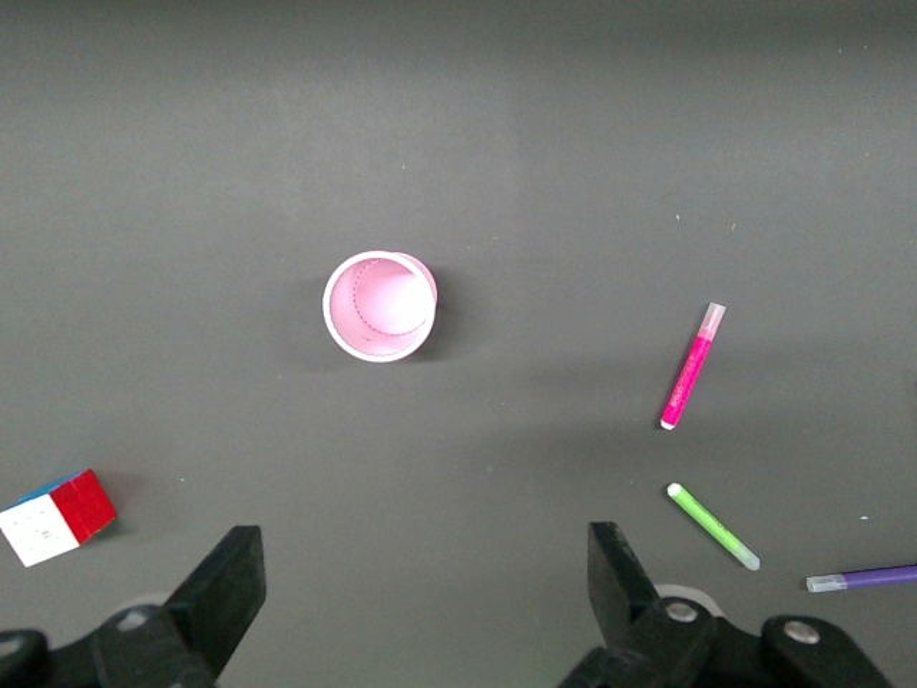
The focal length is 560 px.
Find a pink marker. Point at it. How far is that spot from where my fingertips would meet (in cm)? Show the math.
Where the fingertips would meet: pixel (428, 560), depth ~ 16.4 cm
Pink marker: pixel (692, 367), depth ~ 54.6 cm
Ahead = object depth - fingertip depth = 54.6 - 16.4 = 38.2 cm
Right of the fingertips ~ 23.7 cm
Down from the fingertips ~ -4.5 cm
Distance = sqrt(ahead**2 + right**2 + down**2) = sqrt(38.2**2 + 23.7**2 + (-4.5)**2) = 45.2 cm
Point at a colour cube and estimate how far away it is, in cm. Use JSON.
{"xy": [58, 516], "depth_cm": 52.5}
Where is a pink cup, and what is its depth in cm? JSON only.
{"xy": [380, 307], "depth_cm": 54.2}
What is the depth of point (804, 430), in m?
0.57
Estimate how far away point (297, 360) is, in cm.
55.5
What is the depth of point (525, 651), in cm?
61.9
